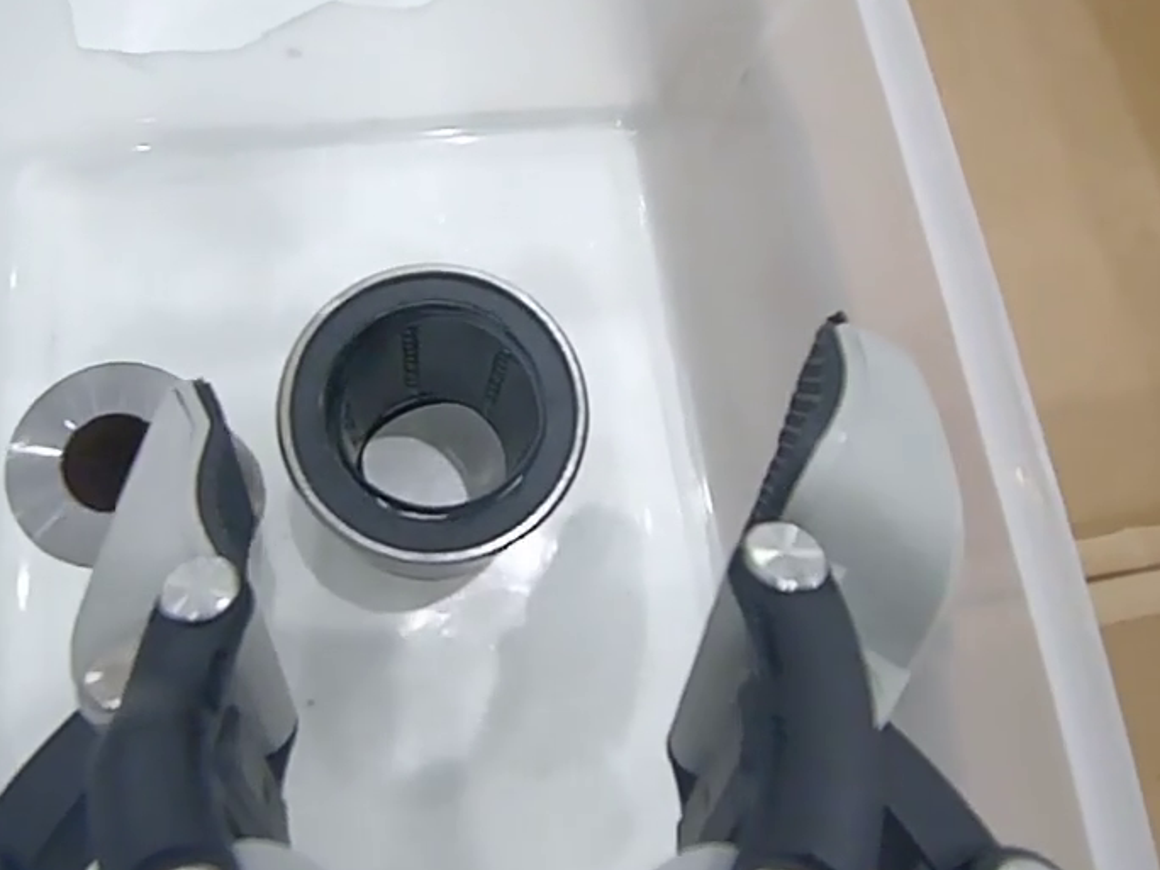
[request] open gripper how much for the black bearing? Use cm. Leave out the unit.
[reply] 5.2
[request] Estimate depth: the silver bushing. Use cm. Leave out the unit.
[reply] 14.4
